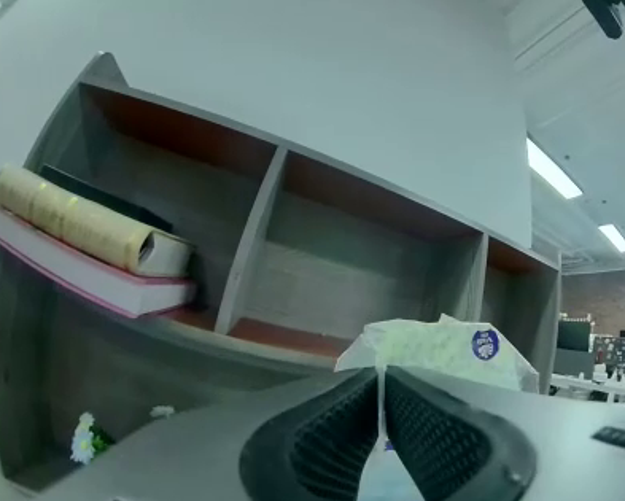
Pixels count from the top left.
Not the pixel distance, the real one: how far is the point at (194, 134) from the point at (573, 293) (inches)?
Roughly 245.2 inches

does the point at (170, 317) sit further than 22 inches away from the lens
No

What's the range from the camera to the point at (573, 293) (inches)?
Roughly 120.8 inches

Give me the range from the camera to the point at (194, 134). Measure in inches.
Roughly 11.6 inches

What's the distance to the point at (565, 139) from the camera position (inches)?
Roughly 46.9 inches

Figure out the depth difference between the point at (578, 178) and the closer point at (180, 191)
Measure in inches.
Roughly 43.2 inches

